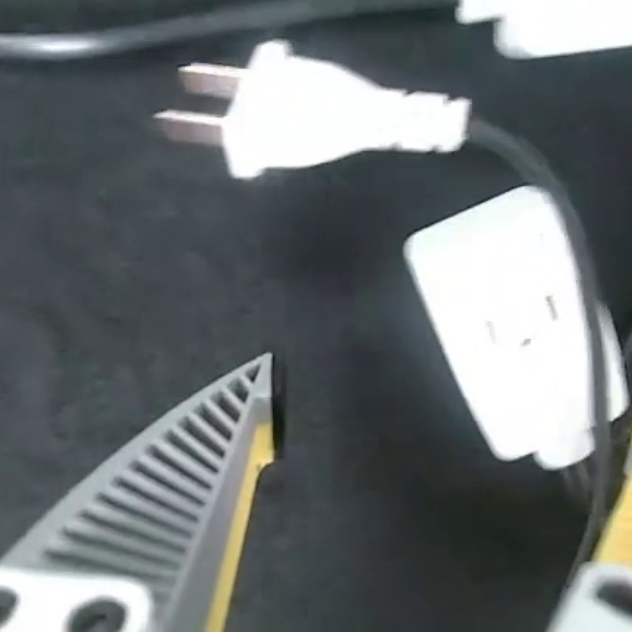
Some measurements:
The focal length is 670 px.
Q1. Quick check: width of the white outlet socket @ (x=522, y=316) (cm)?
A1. 2.8 cm

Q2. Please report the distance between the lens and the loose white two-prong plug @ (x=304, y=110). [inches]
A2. 4.6 in

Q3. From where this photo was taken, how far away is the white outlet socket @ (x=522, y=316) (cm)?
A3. 13.1 cm

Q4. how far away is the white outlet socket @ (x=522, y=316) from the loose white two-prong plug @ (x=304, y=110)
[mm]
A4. 58 mm

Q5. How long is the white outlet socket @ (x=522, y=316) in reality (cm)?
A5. 5.9 cm

